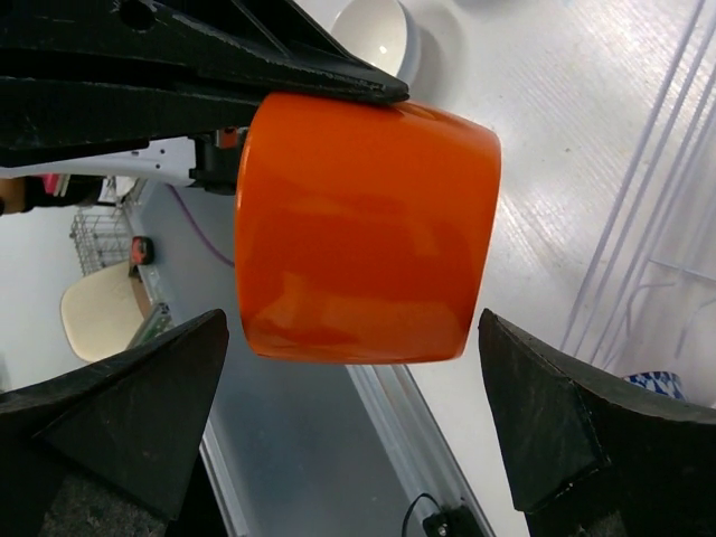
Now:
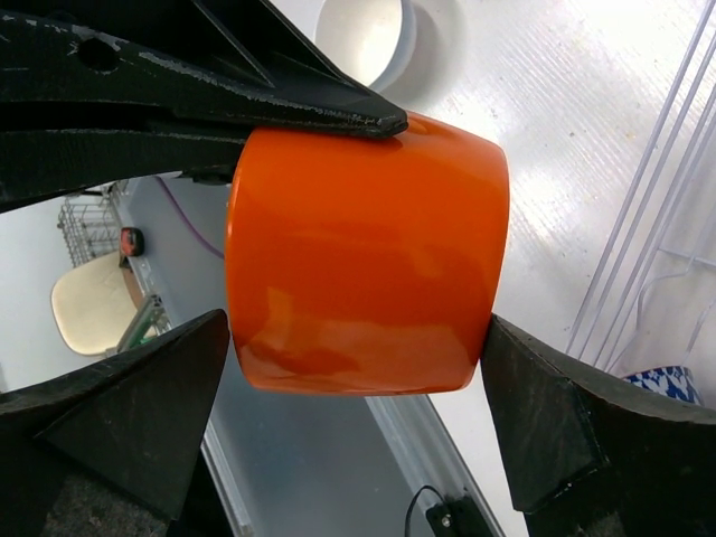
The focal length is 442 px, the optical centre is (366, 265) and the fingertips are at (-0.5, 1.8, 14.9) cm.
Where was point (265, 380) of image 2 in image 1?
[271, 349]
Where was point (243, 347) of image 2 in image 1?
[250, 320]
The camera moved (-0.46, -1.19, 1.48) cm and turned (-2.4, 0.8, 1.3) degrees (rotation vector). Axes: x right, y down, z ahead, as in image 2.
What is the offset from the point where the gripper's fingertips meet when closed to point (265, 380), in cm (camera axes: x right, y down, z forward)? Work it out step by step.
Same point in image 1: (271, 349)
Lens distortion: small
Corrected for the turn = (271, 349) rotated by (2.4, -0.8, -1.3) degrees = (267, 332)
Disparity in y = 332 - 380 = -48 px
Pixels from centre = 332 - 265 = 67 px
Depth = (focal length * move down - pixels from centre * move ahead) / disparity = (442 * (-1.19) - 67 * 1.48) / (-48) = (-525.98 - 99.16) / (-48) = -625.14 / (-48) = 13.0 cm
Right of the camera = (x - centre x) * depth / focal length = (265 - 366) * 13.0 / 442 = -3.0 cm
Down from the camera = (y - centre y) * depth / focal length = (380 - 265) * 13.0 / 442 = 3.4 cm
Offset = (right, down, depth) - fingertips = (-3.0, 3.4, 13.0) - (-0.5, 1.8, 14.9) = (-2.5, 1.6, -1.9) cm
Between the fingers? maybe
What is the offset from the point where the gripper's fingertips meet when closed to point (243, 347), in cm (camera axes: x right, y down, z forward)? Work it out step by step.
Same point in image 1: (250, 320)
Lens distortion: small
Corrected for the turn = (250, 320) rotated by (2.4, -0.8, -1.3) degrees = (245, 304)
Disparity in y = 304 - 347 = -43 px
Pixels from centre = 304 - 265 = 39 px
Depth = (focal length * move down - pixels from centre * move ahead) / disparity = (442 * (-1.19) - 39 * 1.48) / (-43) = (-525.98 - 57.72) / (-43) = -583.7 / (-43) = 13.6 cm
Right of the camera = (x - centre x) * depth / focal length = (243 - 366) * 13.6 / 442 = -3.8 cm
Down from the camera = (y - centre y) * depth / focal length = (347 - 265) * 13.6 / 442 = 2.5 cm
Offset = (right, down, depth) - fingertips = (-3.8, 2.5, 13.6) - (-0.5, 1.8, 14.9) = (-3.3, 0.7, -1.3) cm
Between the fingers? maybe
